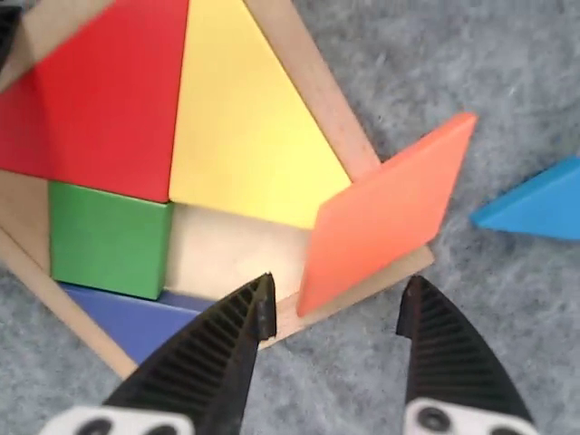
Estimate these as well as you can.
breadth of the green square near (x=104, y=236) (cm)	4.1
